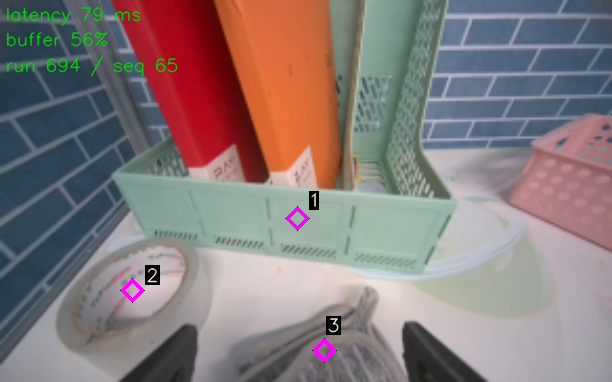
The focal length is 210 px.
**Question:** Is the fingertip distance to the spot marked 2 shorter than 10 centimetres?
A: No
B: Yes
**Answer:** A

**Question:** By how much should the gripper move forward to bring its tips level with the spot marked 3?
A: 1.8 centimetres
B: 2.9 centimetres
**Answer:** B

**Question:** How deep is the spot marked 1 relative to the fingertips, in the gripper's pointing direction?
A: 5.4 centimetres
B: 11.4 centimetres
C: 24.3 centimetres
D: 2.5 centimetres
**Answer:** B

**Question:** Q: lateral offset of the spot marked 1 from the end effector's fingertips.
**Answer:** 0.3 centimetres to the left

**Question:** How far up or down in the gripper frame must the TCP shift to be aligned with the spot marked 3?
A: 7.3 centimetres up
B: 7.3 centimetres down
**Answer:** B

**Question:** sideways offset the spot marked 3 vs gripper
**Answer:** 1.7 centimetres to the right

